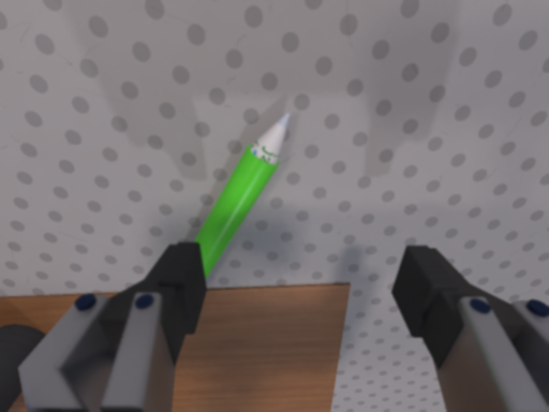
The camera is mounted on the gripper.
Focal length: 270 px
**depth from camera for the marker at (240, 193)
A rough figure will do.**
The z-distance from the camera to the marker at (240, 193) is 0.11 metres.

**Along the viewing direction, how far away is the spot at (442, 200)? A rough figure will do.**
The depth of the spot at (442, 200) is 0.13 metres.

**Let me know the depth of the spot at (61, 134). A rough figure will do.**
Measured from the camera, the spot at (61, 134) is 0.11 metres away.

**The spot at (222, 411) is less than 0.1 metres from camera, true? True or false?**
False

**Less than 0.06 metres between the lens and the spot at (362, 75)? True or false?**
False

**The marker at (240, 193) and the spot at (397, 19): distance? A rough figure will do.**
Going straight from the marker at (240, 193) to the spot at (397, 19) covers 0.08 metres.

**Give me the depth of the spot at (397, 19). A rough figure will do.**
The estimated depth of the spot at (397, 19) from the camera is 0.10 metres.

